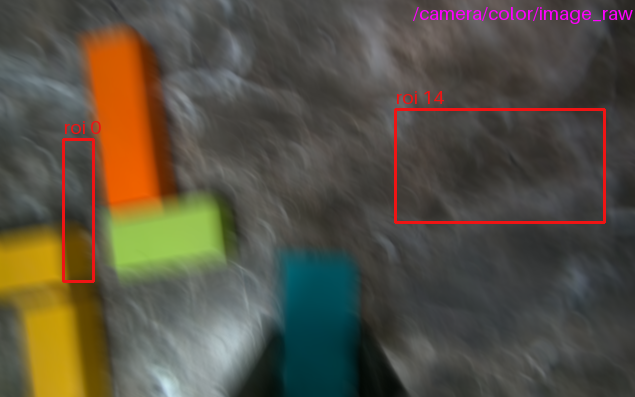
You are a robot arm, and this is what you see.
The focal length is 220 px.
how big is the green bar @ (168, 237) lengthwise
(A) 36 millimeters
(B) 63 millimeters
(B)
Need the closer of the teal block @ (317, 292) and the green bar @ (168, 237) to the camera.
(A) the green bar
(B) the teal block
(B)
